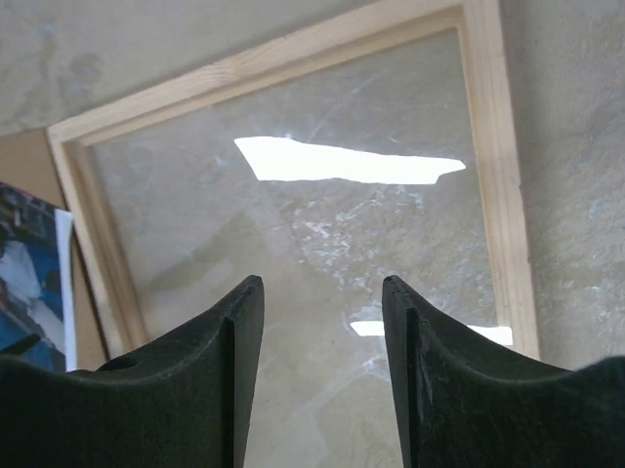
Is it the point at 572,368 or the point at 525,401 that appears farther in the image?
the point at 572,368

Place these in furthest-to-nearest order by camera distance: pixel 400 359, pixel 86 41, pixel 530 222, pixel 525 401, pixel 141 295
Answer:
pixel 141 295 → pixel 86 41 → pixel 530 222 → pixel 400 359 → pixel 525 401

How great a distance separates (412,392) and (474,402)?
44mm

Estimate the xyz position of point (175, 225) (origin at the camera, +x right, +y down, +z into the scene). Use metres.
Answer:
(-0.105, -0.006, 0.330)

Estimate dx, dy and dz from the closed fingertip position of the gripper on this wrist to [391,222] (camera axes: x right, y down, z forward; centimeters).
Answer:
(4.3, -2.4, 10.0)

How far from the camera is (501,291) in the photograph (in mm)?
229

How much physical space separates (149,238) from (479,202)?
254 millimetres

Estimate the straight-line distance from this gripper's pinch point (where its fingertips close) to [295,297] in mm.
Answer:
149

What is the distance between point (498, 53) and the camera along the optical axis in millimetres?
203

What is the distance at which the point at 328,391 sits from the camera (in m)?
0.302

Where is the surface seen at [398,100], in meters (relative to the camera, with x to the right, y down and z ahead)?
(0.047, -0.073, 0.231)

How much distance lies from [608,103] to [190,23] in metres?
0.246

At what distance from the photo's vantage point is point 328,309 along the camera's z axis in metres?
0.285

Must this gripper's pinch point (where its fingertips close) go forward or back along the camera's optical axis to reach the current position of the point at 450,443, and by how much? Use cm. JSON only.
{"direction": "back", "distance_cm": 7.8}

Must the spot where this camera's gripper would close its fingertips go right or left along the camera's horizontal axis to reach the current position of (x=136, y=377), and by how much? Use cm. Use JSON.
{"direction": "left", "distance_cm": 2.9}

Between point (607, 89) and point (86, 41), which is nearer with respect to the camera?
point (607, 89)

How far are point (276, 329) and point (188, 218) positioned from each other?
10.6 centimetres

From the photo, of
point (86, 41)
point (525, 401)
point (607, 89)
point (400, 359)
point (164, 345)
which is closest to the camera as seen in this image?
point (525, 401)

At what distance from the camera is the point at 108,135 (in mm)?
341

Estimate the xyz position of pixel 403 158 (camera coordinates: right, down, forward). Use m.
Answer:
(0.051, -0.042, 0.237)

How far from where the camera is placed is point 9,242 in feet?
1.434

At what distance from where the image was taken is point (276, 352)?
315 millimetres

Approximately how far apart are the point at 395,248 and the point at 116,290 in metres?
0.252

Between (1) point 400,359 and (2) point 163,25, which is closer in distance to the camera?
(1) point 400,359

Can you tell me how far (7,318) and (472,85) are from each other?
1.732ft

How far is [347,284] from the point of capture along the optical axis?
0.898 feet

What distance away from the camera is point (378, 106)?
9.32 inches
